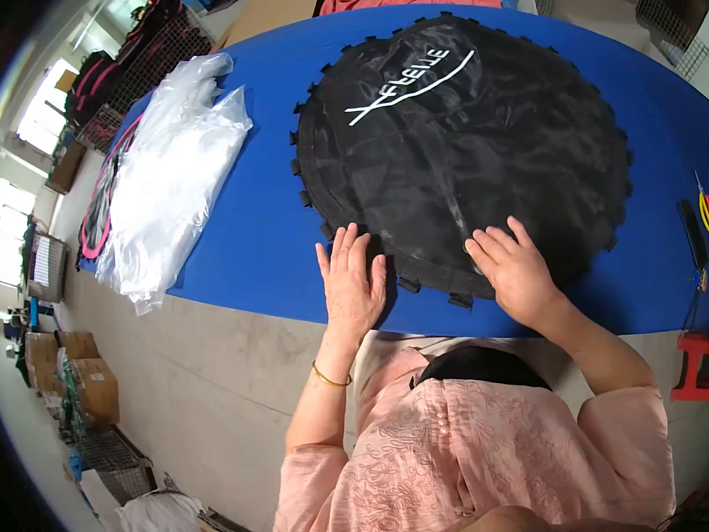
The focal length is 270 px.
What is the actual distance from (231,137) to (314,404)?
0.588m

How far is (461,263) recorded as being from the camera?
1.314 feet

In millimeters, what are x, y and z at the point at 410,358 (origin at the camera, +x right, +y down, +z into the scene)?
(111, 189, 524)

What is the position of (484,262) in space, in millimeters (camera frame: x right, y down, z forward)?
(182, -4, 354)

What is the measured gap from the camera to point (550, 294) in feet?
0.911

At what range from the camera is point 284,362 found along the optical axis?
129.6 centimetres

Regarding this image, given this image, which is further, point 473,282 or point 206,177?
point 206,177

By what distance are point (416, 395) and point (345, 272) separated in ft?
0.643

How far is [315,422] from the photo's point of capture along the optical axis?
361 millimetres

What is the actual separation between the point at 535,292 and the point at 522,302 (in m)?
0.022

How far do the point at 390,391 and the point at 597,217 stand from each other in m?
0.504

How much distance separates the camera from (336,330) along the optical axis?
0.389 metres

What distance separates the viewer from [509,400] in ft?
0.810

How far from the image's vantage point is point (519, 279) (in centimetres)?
29.7

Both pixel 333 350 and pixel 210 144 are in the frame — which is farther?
pixel 210 144

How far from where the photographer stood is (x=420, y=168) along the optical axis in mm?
445

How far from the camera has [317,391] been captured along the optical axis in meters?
0.371

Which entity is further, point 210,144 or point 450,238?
point 210,144

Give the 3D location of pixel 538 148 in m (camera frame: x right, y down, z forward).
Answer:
(0.322, -0.215, 0.374)

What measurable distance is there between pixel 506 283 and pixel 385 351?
311 millimetres

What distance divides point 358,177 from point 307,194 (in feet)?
0.320
